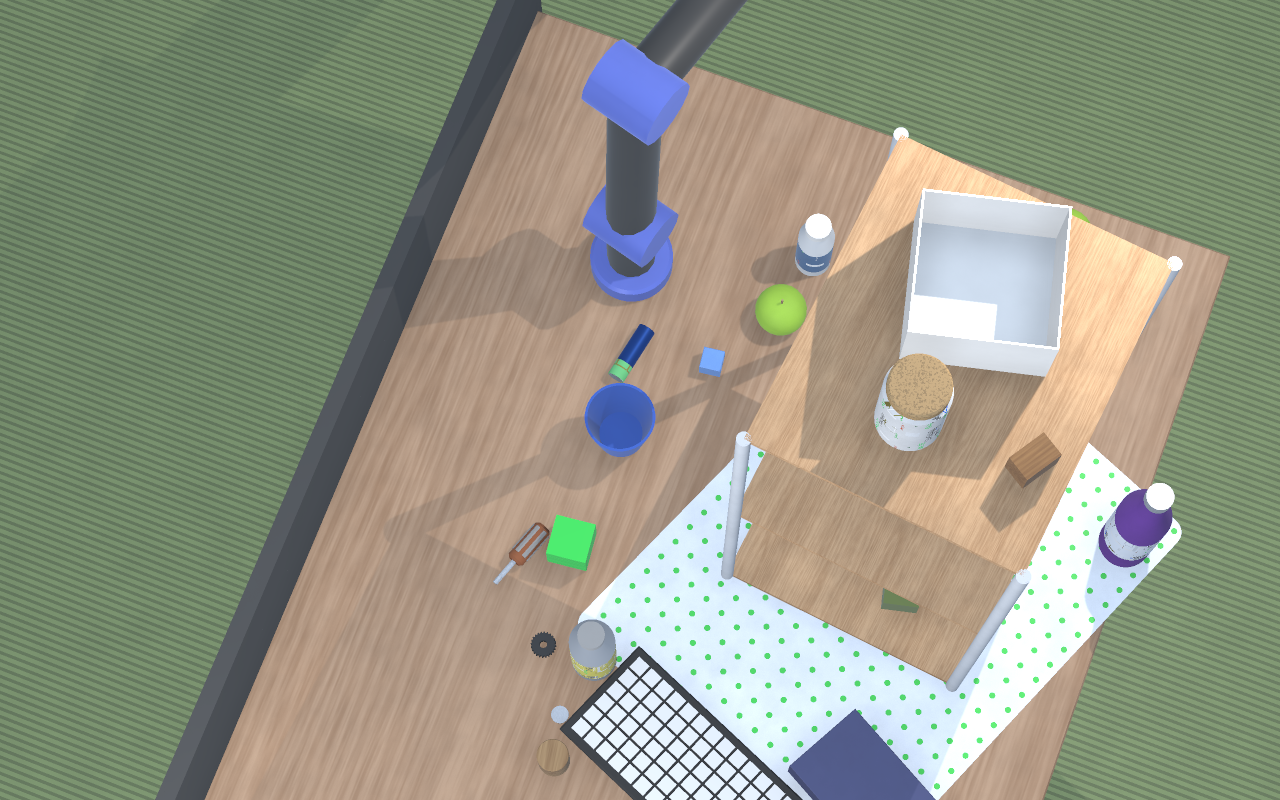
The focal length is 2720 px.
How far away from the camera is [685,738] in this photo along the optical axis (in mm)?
3057

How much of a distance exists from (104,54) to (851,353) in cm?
179.1

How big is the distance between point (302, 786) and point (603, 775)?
33.9 centimetres

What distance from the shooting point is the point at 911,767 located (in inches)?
120.62

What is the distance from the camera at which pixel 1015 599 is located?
8.374ft

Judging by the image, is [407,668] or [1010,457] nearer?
[1010,457]

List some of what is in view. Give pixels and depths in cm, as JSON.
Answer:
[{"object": "bin", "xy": [986, 282], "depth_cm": 255.2}, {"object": "gear", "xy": [545, 650], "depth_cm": 309.2}]

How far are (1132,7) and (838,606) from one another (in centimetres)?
128.6

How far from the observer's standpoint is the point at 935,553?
2.80 meters

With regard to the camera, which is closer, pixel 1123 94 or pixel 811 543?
pixel 811 543

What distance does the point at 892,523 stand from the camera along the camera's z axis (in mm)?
2813

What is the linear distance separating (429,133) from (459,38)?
153mm

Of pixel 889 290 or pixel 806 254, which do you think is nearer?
pixel 889 290

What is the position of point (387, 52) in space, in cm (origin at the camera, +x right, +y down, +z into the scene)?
(-36.8, -50.6, 396.4)

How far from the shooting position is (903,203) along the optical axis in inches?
101.42

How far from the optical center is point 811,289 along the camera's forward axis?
3.21m

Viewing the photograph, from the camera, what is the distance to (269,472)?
380.1 centimetres

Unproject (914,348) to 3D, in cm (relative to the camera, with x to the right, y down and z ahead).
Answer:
(25.2, -4.7, 249.7)
